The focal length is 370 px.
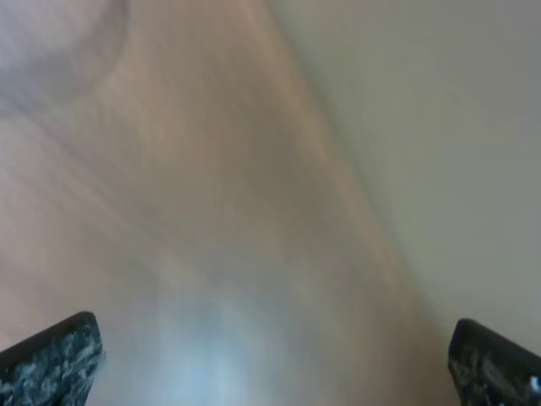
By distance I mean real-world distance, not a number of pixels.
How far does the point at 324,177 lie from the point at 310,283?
138mm

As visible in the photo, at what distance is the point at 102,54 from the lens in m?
0.288

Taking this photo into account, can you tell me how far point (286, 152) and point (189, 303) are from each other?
0.197m

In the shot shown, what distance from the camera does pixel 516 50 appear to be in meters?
0.288

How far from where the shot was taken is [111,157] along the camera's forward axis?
299 mm

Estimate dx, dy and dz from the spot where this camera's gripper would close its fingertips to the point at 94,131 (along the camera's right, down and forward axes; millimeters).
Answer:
(-139, -90, 194)

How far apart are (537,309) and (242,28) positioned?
1.856 feet

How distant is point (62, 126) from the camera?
0.274 meters

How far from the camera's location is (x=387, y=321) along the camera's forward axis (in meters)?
0.612

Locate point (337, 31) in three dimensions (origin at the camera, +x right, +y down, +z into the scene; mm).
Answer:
(69, -176, 370)

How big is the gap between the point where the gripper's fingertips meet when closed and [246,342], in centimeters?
33.8

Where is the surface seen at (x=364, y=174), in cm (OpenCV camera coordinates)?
(13.6, -4.1, 52.3)

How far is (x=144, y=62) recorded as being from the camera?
0.310 metres

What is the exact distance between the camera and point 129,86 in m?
0.303

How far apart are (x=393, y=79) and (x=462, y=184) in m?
0.157

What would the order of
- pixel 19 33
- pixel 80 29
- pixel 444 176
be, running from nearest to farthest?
pixel 19 33 < pixel 80 29 < pixel 444 176

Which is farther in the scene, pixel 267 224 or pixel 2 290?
pixel 267 224

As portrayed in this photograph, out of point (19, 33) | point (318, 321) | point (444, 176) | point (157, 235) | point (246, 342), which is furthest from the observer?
point (318, 321)

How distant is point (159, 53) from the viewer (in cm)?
31.7

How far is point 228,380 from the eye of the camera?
0.397m

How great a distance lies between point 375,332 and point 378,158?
0.292 metres

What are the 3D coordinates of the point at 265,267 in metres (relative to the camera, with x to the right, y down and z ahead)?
(-0.005, 0.074, 0.419)

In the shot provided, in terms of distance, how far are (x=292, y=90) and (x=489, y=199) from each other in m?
0.266

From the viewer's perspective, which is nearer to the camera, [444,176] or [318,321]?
[444,176]

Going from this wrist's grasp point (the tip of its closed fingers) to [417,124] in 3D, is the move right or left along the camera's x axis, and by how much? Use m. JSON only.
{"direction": "right", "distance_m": 0.163}

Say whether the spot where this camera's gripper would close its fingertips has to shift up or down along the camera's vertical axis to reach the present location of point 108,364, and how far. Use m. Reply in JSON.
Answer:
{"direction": "down", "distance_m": 0.103}

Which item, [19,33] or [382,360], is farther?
[382,360]
